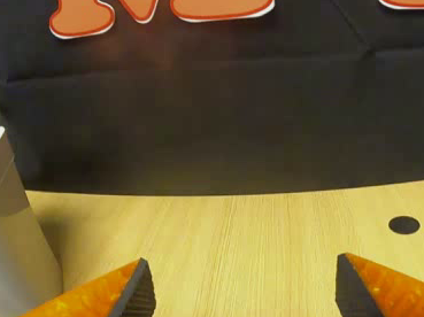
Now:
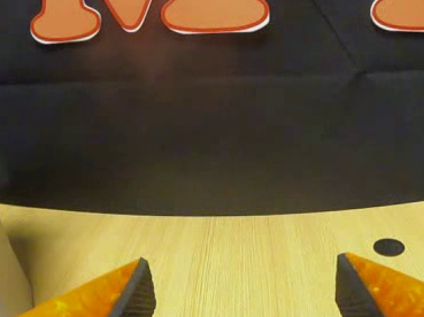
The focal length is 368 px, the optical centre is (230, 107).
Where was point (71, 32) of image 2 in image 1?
[88, 27]
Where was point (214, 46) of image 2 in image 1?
[224, 32]
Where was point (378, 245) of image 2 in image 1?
[394, 223]
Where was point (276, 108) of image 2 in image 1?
[288, 90]
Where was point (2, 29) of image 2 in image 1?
[23, 27]
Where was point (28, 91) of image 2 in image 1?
[52, 83]
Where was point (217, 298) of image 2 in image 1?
[237, 274]
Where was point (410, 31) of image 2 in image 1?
[418, 9]
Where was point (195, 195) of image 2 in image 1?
[217, 176]
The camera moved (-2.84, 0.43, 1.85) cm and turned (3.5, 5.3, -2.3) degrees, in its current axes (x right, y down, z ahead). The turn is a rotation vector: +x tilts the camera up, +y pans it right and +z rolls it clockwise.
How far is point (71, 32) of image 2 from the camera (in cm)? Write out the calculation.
Same point in image 1: (88, 27)
Lens distortion: too large to triangulate
Depth by eye ≈ 46.3 cm
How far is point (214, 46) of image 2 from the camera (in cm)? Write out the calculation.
Same point in image 1: (224, 32)
Lens distortion: too large to triangulate
Depth by eye ≈ 47.3 cm
